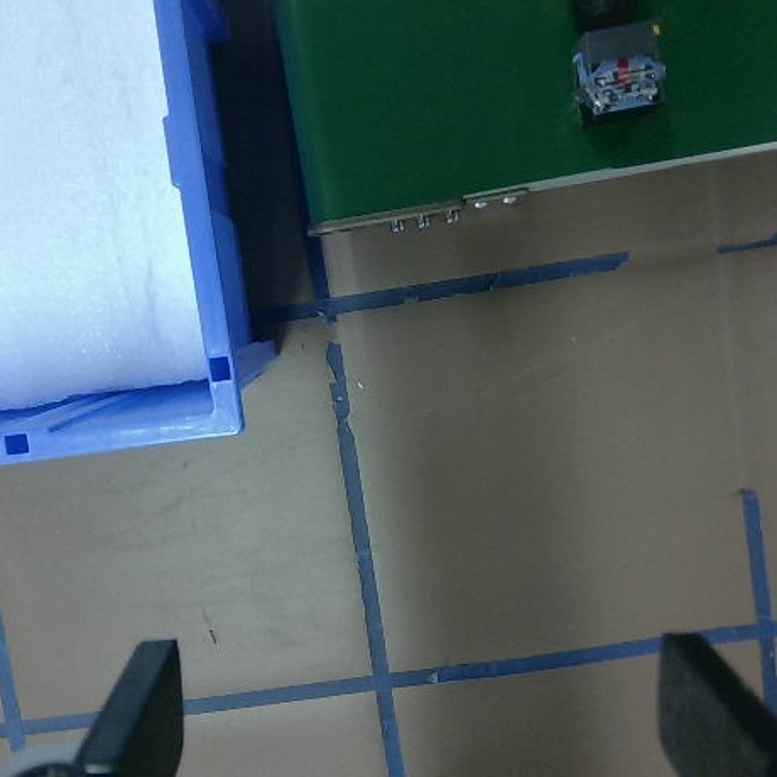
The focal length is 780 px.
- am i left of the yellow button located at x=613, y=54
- yes
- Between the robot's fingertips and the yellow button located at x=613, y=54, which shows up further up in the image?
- the yellow button located at x=613, y=54
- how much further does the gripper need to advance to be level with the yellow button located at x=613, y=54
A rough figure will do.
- 23 centimetres
